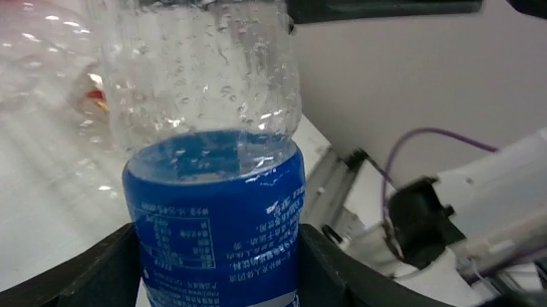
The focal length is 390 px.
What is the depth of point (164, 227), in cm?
11.2
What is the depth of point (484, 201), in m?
0.320
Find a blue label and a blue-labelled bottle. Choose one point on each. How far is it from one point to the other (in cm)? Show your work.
Blue label: at (217, 239), depth ≈ 10.9 cm
Blue-labelled bottle: at (215, 205), depth ≈ 10.5 cm
Difference across the image ≈ 1.0 cm
Depth difference = 10.9 - 10.5 = 0.4 cm
Total distance = √(difference across the image² + depth difference²) = √(1.0² + 0.4²) = 1.1 cm
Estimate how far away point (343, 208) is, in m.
0.629
